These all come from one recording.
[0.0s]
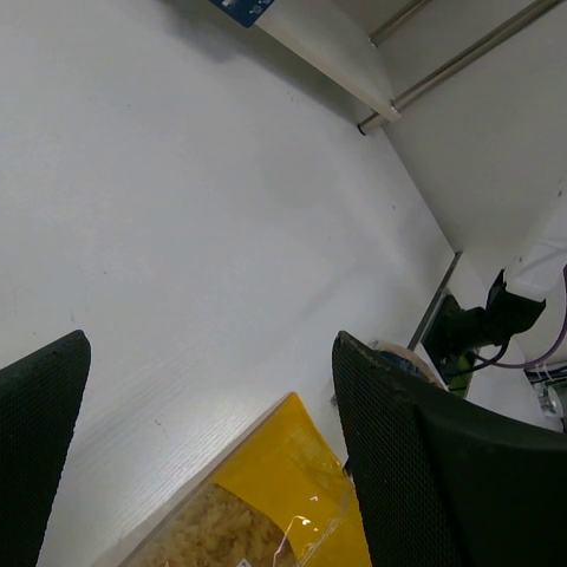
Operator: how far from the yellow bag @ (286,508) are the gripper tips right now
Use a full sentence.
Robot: The distance from the fingertips to the yellow bag @ (286,508) is 23.9 centimeters.
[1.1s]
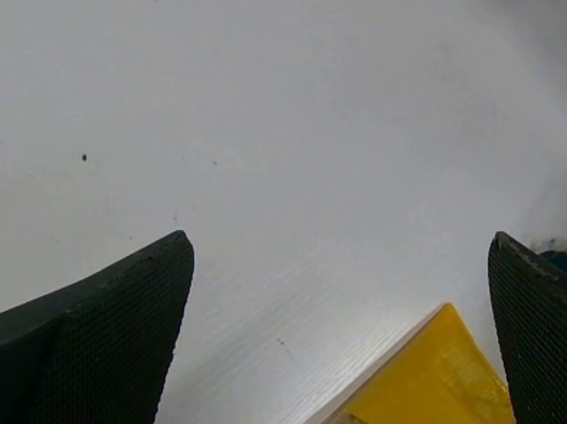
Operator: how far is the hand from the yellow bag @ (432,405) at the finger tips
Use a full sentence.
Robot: Distance from the claw tips to the yellow bag @ (432,405) is estimated at 25.0 centimeters.
